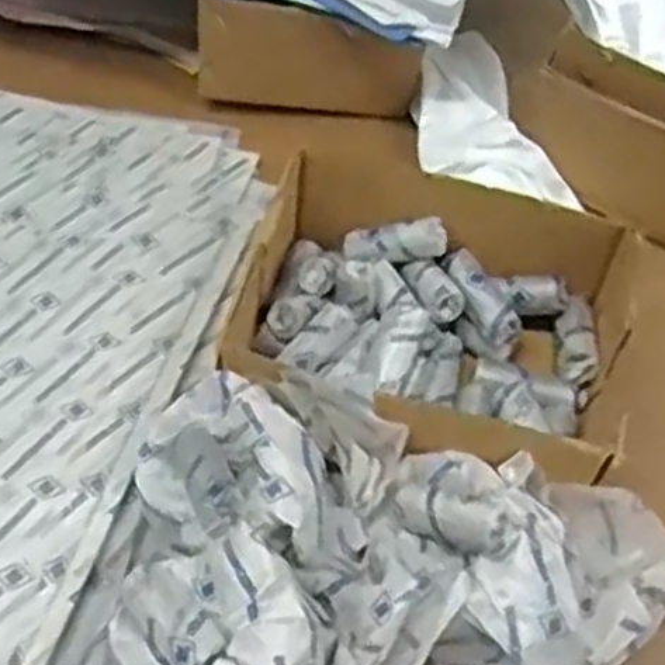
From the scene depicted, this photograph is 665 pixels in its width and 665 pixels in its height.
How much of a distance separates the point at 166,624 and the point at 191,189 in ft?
1.017

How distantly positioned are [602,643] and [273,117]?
1.360ft

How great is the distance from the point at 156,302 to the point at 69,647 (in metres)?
0.201

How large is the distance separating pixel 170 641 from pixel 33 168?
349 millimetres

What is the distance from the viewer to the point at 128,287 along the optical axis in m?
0.608

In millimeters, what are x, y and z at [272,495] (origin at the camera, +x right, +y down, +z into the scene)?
(-28, 74, 476)

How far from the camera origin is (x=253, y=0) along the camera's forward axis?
2.087 feet

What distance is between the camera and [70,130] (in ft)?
2.260

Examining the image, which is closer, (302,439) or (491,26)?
(302,439)

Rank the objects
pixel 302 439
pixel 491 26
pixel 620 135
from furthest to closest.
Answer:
1. pixel 491 26
2. pixel 620 135
3. pixel 302 439

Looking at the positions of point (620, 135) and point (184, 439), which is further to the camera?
point (620, 135)

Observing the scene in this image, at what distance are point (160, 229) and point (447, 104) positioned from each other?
210 millimetres

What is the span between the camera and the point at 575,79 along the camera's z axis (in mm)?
627

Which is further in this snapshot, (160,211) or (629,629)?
(160,211)

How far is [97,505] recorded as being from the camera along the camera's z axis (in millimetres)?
523

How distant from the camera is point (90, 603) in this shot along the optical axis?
1.660 ft

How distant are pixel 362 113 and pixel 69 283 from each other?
242 mm

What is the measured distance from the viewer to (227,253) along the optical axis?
25.09 inches

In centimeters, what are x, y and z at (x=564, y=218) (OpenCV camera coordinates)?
(13.0, -6.4, 58.3)

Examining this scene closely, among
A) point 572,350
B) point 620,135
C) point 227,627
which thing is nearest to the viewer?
point 227,627

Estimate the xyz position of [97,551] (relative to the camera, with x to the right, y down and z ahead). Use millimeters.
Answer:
(-117, 109, 518)

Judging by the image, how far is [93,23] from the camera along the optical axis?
735 millimetres

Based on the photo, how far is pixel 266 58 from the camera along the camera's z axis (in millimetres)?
670
